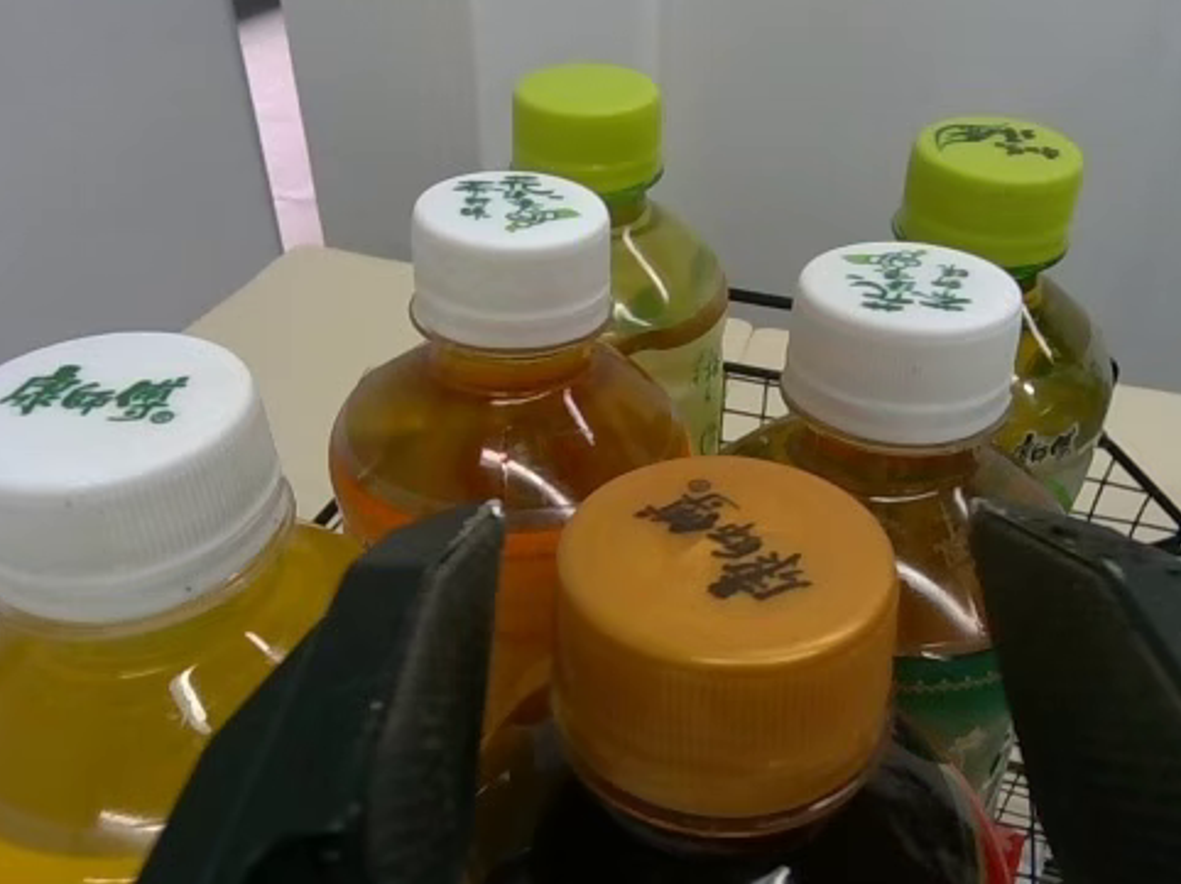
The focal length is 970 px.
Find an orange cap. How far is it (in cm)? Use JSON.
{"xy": [721, 630], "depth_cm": 7.4}
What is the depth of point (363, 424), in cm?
15.9
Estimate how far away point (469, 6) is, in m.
0.767
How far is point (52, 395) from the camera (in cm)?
10.1
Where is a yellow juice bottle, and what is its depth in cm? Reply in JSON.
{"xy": [101, 655], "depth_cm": 10.3}
